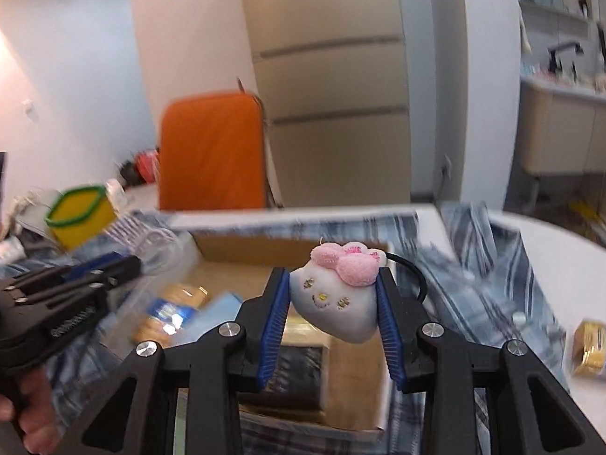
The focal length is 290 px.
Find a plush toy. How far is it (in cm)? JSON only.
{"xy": [338, 296], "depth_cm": 11.1}
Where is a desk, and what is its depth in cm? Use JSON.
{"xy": [566, 260], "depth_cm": 26.2}
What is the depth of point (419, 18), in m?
1.194
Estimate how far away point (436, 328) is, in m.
0.074
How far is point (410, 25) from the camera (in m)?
1.224
